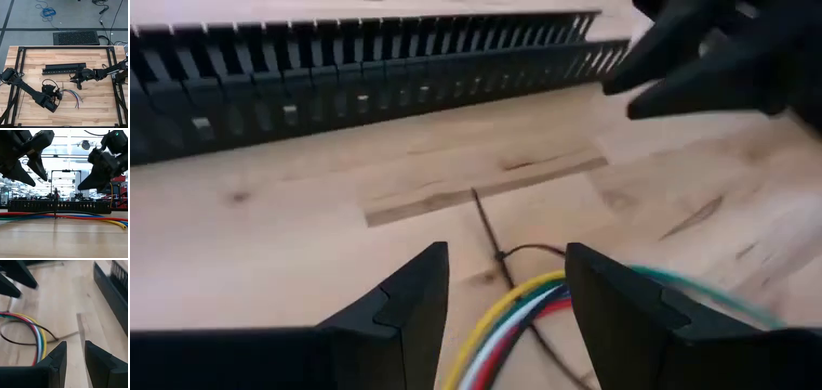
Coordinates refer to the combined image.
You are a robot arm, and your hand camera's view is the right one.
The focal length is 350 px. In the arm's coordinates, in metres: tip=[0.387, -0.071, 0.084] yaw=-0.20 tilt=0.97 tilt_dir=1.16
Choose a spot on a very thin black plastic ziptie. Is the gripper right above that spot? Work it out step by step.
Very thin black plastic ziptie: at (492, 234)
Spot straight below the gripper: (448, 327)
Offset right in the image ≈ 0.025 m
Offset up in the image ≈ 0.058 m
Image right, in the arm's axes = (cos(yaw), sin(yaw)) = (cos(-0.20), sin(-0.20)) = (0.980, -0.199)
Image up, in the arm's axes = (-sin(yaw), cos(yaw)) = (0.199, 0.980)
Move = offset right * image right + offset up * image up = 0.025 * (0.980, -0.199) + 0.058 * (0.199, 0.980) = (0.036, 0.052) m
Target = tip + move = (0.387, -0.071) + (0.036, 0.052) = (0.423, -0.019) m
Length of the move = sqrt(0.036^2 + 0.052^2) = 0.063 m
Lined up (within 0.02 m)? 0.063 >= 0.02, so no
